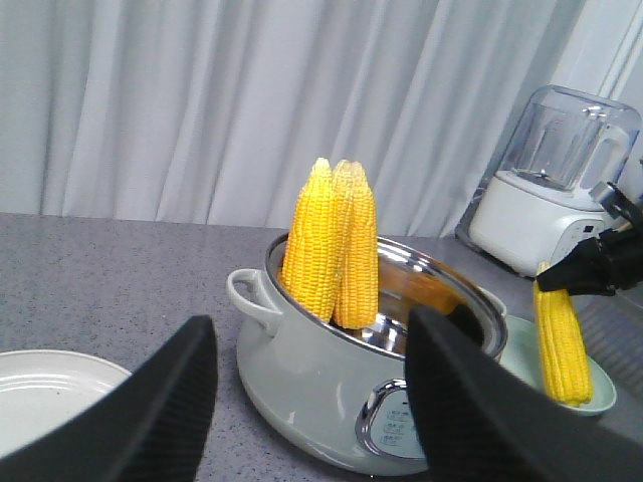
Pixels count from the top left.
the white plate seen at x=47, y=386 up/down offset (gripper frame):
down by 20.6 centimetres
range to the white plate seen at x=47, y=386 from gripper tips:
38.2 centimetres
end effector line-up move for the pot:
right by 1.7 centimetres; down by 18.9 centimetres
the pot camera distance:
39.4 centimetres
